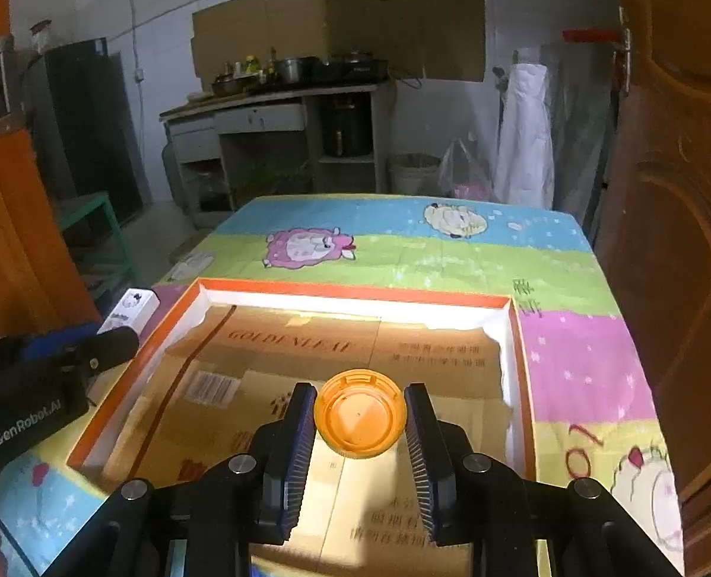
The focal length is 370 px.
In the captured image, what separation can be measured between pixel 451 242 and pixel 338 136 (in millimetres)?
1434

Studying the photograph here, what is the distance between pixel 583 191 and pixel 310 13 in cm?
173.2

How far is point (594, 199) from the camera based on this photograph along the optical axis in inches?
39.41

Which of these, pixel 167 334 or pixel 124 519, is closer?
pixel 124 519

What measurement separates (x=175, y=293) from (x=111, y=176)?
2.682 meters

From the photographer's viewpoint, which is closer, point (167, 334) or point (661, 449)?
point (661, 449)

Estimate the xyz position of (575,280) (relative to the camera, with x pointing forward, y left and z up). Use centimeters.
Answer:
(35.4, -24.4, 1.0)

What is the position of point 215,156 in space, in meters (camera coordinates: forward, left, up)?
(1.786, 0.757, 0.712)

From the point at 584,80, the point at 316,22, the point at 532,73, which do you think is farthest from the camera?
the point at 316,22

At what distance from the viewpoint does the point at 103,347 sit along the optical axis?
0.480 feet

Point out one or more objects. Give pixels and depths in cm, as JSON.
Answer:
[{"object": "desk", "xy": [429, 254], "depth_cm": 41.3}]

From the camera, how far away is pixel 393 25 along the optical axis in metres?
1.629

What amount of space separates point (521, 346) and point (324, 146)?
1692 mm

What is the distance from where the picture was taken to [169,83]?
6.811 ft

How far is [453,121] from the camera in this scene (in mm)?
1865

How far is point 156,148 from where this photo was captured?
238.8 centimetres

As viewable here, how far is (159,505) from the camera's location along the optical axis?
6.1cm

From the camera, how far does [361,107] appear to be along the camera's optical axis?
5.150 feet
